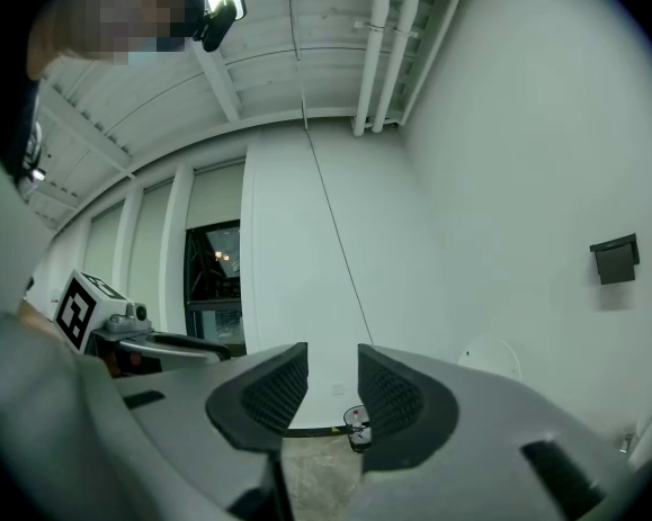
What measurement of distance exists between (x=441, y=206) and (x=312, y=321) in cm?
129.9

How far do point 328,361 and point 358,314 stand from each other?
15.51 inches

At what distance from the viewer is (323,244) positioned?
1.246m

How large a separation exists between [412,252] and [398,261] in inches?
5.95

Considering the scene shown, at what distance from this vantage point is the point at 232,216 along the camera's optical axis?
1501mm

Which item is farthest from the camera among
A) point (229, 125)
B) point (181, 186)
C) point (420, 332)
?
point (181, 186)

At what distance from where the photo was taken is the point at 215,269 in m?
1.562

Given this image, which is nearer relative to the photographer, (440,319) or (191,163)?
(440,319)

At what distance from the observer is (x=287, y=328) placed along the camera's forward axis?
1124 millimetres

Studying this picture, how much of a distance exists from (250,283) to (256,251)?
0.788 ft

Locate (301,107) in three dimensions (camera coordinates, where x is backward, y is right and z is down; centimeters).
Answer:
(-127.5, -24.2, -144.2)

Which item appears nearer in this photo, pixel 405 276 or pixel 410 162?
pixel 405 276

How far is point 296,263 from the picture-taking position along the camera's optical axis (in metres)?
1.217

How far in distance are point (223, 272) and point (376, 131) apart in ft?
6.745

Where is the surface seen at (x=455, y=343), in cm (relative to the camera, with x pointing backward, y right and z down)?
(-104.2, 99.8, 64.8)

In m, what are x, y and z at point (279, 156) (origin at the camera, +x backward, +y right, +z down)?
(-1.427, -0.437, -0.971)

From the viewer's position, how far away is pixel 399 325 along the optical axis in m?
1.122

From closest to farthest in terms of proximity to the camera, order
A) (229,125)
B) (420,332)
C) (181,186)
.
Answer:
(420,332)
(229,125)
(181,186)

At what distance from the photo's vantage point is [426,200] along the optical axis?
1315 mm

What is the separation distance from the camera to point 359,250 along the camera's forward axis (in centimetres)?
123.7

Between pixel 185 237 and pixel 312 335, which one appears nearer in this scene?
pixel 312 335

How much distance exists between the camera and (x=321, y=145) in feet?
4.770

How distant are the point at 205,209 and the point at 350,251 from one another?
1.538m
